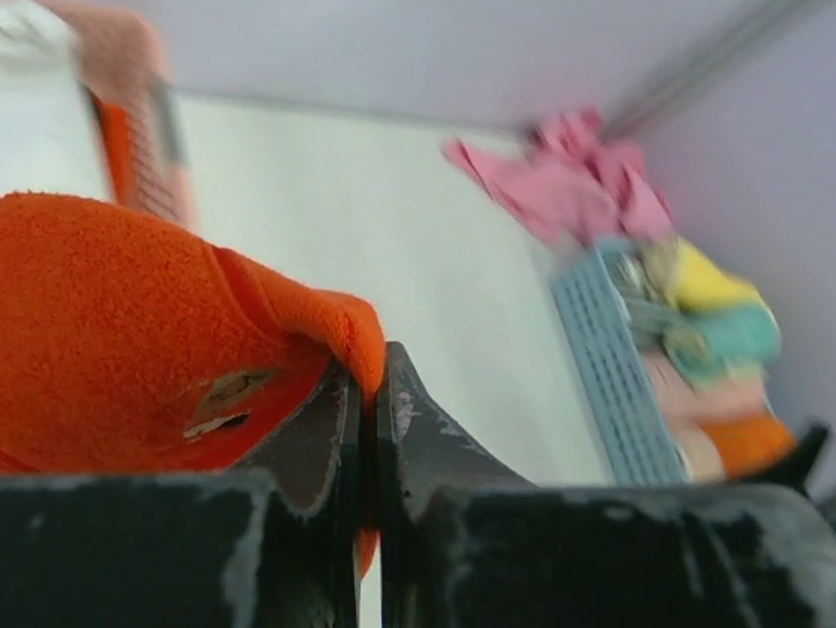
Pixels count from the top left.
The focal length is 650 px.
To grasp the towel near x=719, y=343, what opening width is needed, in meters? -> 0.069 m.
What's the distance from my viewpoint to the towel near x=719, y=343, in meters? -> 0.670 m.
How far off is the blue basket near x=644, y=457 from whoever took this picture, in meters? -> 0.646 m.
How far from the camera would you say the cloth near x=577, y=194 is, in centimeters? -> 80.7 cm.
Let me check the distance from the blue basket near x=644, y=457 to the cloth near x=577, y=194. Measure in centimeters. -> 32.7 cm.
